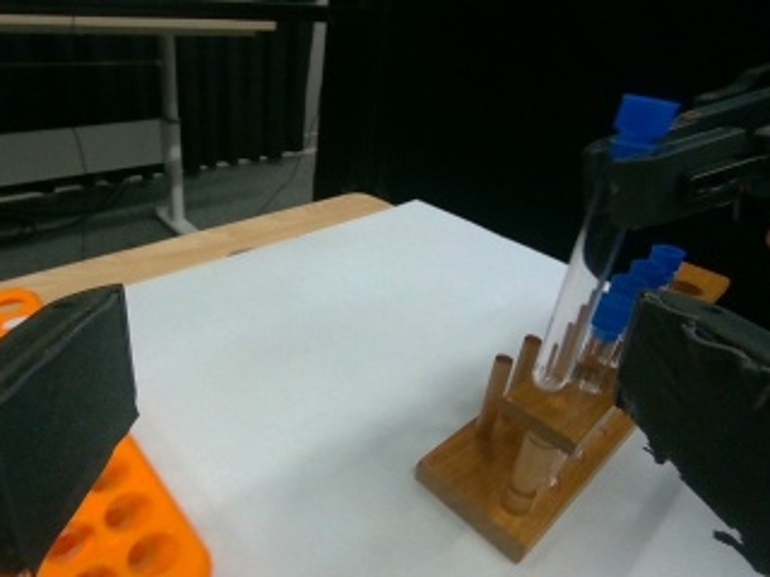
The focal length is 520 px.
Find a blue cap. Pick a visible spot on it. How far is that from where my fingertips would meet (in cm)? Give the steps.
Where the fingertips would meet: pixel (369, 324), depth ≈ 11.4 cm
Blue cap: pixel (646, 114), depth ≈ 16.3 cm
Ahead = object depth − fingertip depth = 16.3 − 11.4 = 4.9 cm
Right of the fingertips ≈ 9.1 cm
Down from the fingertips ≈ -6.3 cm
Straight-line distance = √(ahead² + right² + down²) = √(4.9² + 9.1² + (-6.3)²) = 12.1 cm
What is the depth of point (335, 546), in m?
0.256
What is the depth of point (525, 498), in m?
0.257
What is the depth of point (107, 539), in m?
0.199
